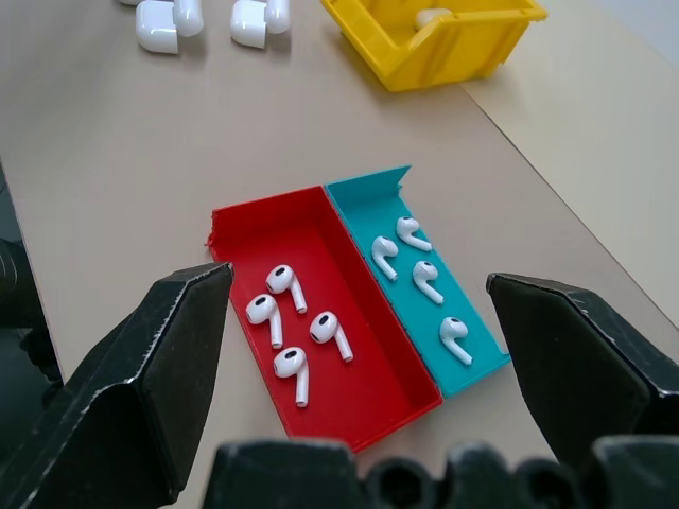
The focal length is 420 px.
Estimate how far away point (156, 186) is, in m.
0.267
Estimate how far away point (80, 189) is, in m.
0.253
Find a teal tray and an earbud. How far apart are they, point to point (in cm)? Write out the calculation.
Teal tray: at (368, 204), depth ≈ 29.8 cm
Earbud: at (291, 361), depth ≈ 21.4 cm
Difference across the image ≈ 10.1 cm
Depth difference = 29.8 - 21.4 = 8.4 cm
Total distance = √(difference across the image² + depth difference²) = √(10.1² + 8.4²) = 13.1 cm
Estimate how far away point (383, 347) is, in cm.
23.8
